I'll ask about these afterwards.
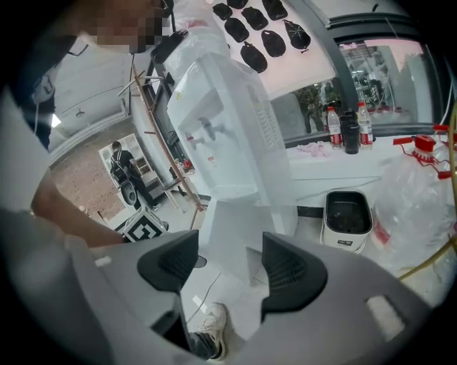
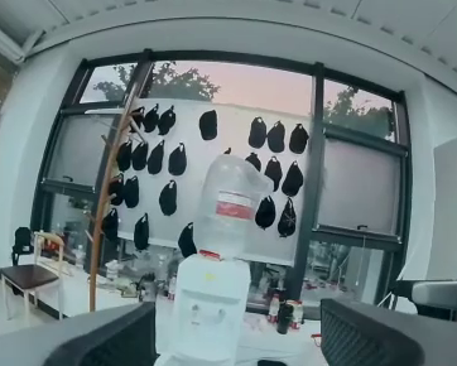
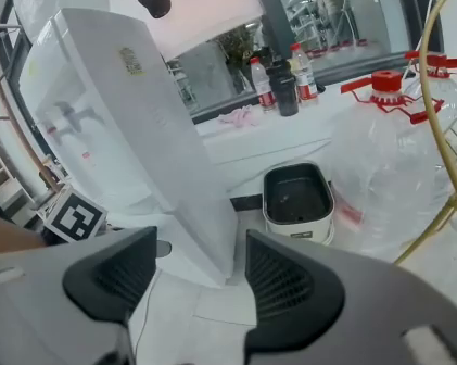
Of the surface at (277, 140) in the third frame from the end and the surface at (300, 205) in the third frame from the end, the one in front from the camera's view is the surface at (277, 140) in the third frame from the end.
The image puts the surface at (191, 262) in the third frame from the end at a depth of 7.8cm.
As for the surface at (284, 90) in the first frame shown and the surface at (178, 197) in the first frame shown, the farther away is the surface at (178, 197) in the first frame shown.
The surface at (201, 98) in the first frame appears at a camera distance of 24.1cm.
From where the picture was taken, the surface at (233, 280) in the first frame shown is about 47.1cm away.
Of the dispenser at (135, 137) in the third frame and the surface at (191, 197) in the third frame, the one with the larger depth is the surface at (191, 197) in the third frame.
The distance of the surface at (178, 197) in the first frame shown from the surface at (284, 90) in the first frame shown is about 241.0cm.
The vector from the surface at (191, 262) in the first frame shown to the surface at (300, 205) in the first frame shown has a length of 70.5cm.
